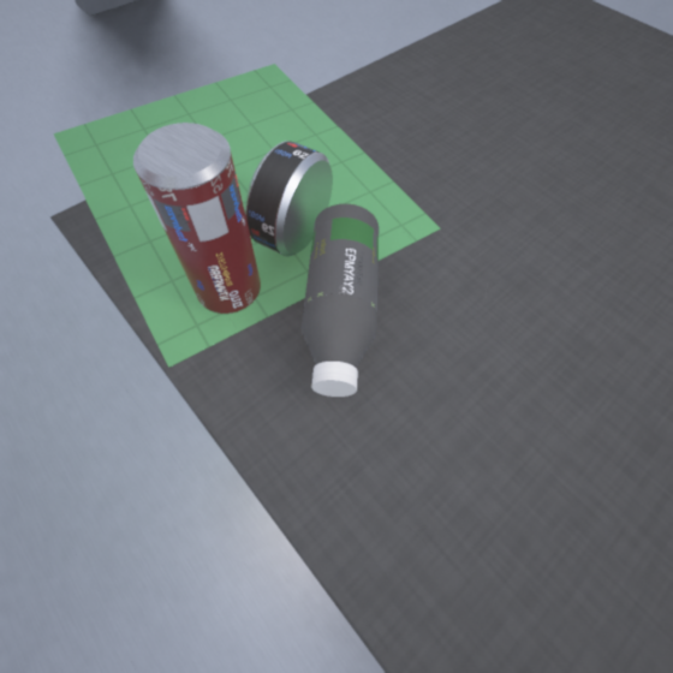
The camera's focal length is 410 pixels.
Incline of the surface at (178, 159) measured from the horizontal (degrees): 0 degrees
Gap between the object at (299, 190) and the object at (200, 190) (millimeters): 7 mm
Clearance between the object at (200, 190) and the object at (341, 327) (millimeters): 40 mm
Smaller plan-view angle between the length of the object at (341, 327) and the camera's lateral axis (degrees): 86 degrees
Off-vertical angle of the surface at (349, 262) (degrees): 82 degrees
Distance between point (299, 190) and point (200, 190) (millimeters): 97 mm
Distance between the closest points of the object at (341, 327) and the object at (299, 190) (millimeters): 5 mm
